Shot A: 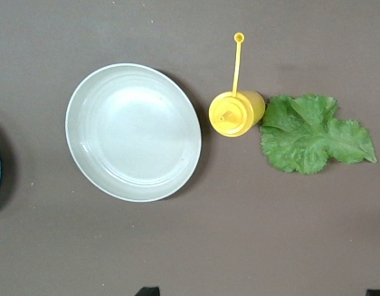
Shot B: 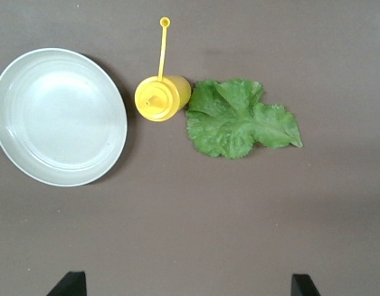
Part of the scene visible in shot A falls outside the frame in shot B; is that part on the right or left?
left
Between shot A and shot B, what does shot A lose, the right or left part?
right
